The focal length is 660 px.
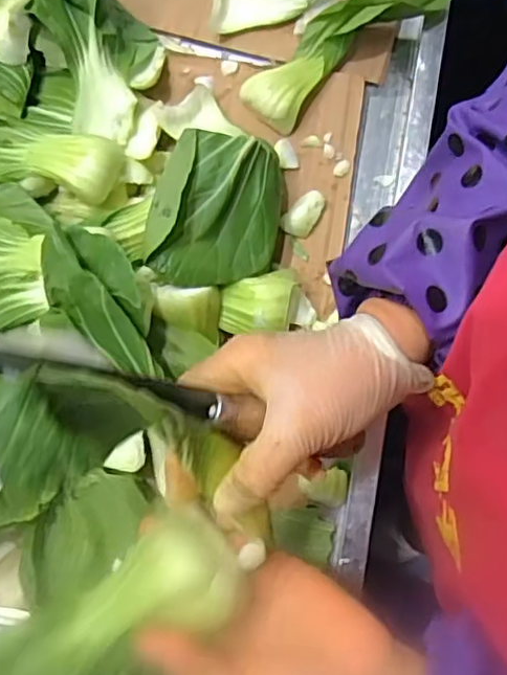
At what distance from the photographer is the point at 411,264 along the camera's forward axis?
30.0cm

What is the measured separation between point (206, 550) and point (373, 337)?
0.13m

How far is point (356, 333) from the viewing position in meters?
0.31

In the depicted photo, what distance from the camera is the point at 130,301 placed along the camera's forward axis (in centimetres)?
39.4

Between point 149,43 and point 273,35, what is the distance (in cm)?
9.7

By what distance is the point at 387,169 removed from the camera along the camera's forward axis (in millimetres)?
495

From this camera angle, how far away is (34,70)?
1.613 feet

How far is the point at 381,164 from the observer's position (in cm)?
49.5

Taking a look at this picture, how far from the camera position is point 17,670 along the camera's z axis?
29.6 centimetres

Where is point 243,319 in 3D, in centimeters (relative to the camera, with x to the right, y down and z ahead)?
(-0.5, -1.4, 45.1)

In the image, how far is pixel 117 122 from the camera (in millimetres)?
480

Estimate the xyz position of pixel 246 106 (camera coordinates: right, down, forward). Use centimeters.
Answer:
(-0.4, -17.8, 49.4)

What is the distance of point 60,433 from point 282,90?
1.096ft

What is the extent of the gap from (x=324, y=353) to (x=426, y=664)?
15.7cm

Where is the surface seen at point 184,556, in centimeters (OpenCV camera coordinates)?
(-3.0, 9.9, 31.1)

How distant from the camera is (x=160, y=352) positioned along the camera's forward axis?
43.7cm
